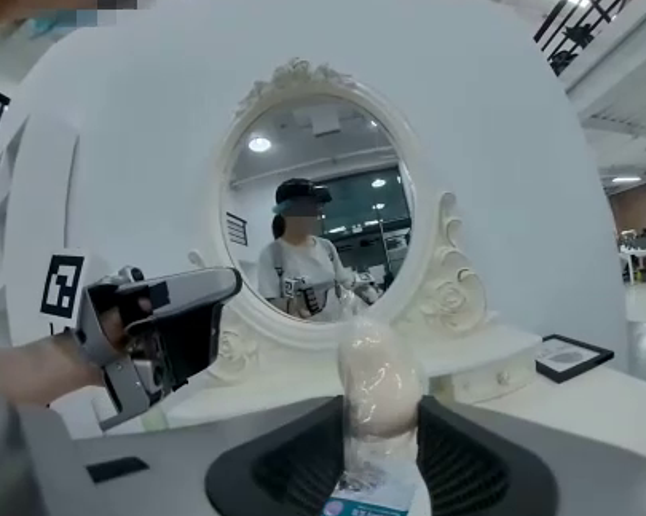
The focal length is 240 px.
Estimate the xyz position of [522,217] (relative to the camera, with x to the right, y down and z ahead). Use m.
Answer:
(0.461, -0.110, 0.446)

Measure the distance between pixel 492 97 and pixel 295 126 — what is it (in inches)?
21.05

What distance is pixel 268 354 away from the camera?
52.1 cm

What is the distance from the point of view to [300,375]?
1.626 feet

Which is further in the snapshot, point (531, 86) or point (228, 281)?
point (531, 86)

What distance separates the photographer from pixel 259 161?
63.2 centimetres

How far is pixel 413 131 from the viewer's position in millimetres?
493

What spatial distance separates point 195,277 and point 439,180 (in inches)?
18.89

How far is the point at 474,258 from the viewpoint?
0.447m

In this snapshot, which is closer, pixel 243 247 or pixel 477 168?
pixel 477 168

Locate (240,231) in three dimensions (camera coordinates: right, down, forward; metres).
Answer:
(-0.209, -0.067, 0.623)

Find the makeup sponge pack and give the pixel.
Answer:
[375, 373]

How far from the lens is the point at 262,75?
2.026ft

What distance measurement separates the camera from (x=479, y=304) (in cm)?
43.1

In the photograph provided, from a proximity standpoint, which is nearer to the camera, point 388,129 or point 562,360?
point 562,360

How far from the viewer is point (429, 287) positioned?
1.506 feet

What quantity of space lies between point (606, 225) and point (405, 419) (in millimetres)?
886

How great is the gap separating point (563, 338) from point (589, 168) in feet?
1.814
